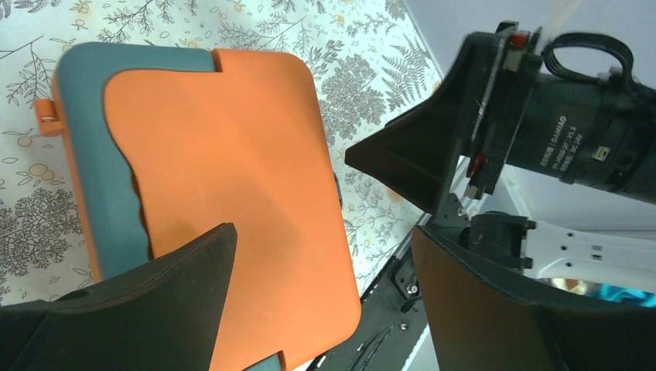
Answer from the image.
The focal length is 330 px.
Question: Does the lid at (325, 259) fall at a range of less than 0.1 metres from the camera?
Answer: No

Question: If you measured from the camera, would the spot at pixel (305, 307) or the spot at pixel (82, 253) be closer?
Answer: spot at pixel (305, 307)

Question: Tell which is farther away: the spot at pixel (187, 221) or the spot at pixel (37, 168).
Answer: spot at pixel (37, 168)

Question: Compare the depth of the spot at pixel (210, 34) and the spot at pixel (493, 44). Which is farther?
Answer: spot at pixel (210, 34)

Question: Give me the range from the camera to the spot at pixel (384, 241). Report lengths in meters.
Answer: 0.475

